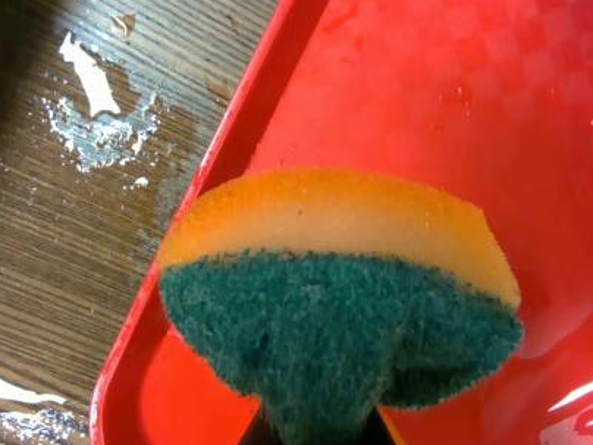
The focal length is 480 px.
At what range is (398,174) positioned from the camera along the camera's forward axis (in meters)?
0.183

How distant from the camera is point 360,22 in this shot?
0.590ft

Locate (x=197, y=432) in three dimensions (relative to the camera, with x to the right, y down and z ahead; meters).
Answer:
(-0.038, 0.082, 0.185)

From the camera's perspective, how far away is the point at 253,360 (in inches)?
2.62

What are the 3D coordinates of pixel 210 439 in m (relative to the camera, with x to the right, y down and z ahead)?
(-0.033, 0.085, 0.186)

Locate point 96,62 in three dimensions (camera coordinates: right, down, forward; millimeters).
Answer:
(-72, -58, 177)

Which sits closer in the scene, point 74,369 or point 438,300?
point 438,300

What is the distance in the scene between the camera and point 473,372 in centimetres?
7.3

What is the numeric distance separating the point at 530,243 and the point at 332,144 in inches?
3.52

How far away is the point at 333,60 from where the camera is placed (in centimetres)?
18.0

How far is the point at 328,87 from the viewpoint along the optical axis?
180 millimetres

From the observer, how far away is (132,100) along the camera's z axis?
17.8 centimetres

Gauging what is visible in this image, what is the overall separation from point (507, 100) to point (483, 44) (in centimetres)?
2.3

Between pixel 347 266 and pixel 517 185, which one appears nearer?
pixel 347 266

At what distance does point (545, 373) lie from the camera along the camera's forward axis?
19.1 centimetres

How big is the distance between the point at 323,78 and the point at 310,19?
0.070ft

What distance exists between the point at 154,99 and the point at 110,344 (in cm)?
9.3

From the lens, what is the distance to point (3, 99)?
17.6 centimetres

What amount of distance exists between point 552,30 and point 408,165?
79 millimetres

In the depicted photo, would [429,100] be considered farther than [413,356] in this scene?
Yes

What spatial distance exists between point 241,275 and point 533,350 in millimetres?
170
